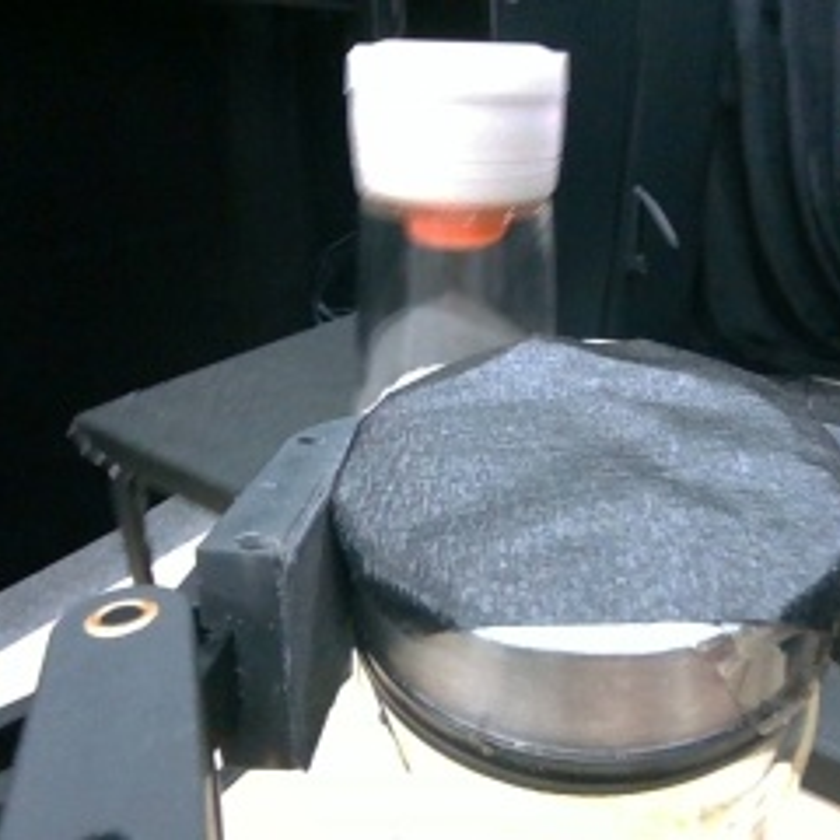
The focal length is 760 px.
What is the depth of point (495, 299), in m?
0.206
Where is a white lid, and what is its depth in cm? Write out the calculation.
Position in the image: (456, 99)
Edges: (353, 120), (563, 126)
Apparent size = sqrt((563 - 353)^2 + (126 - 120)^2) = 210 px
Real size: about 5.4 cm
Distance = focal length * real size / apparent size = 760 * 5.4 / 210 = 19.5 cm
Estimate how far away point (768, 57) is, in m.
2.002
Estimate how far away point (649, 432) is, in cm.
6.9
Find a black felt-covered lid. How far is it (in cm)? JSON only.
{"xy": [589, 481], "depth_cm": 6.5}
